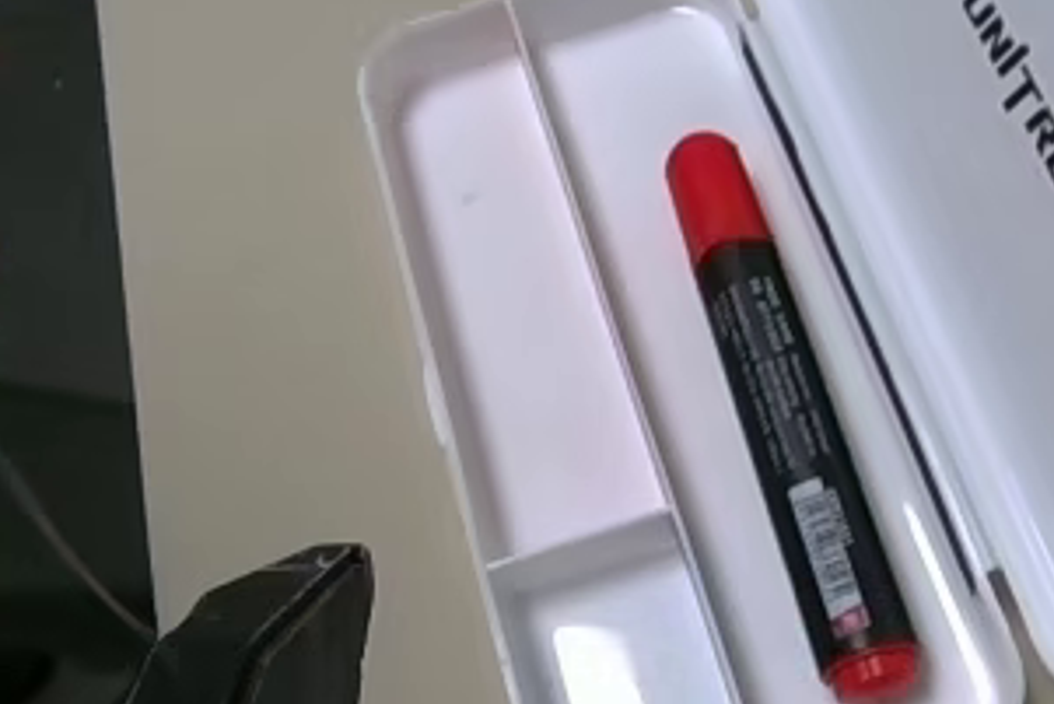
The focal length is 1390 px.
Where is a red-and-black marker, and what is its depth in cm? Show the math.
Position in the image: (828, 534)
Opposite edges: (748, 432), (831, 405)
Size in the image = √((831 − 748)² + (432 − 405)²) = 87 px
Physical size ≈ 1.6 cm
Distance from the camera = focal length × physical size / size in the image = 1390 × 1.6 / 87 = 25.6 cm
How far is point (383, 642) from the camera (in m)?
0.261
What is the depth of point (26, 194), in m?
1.343
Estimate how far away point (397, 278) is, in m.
0.292
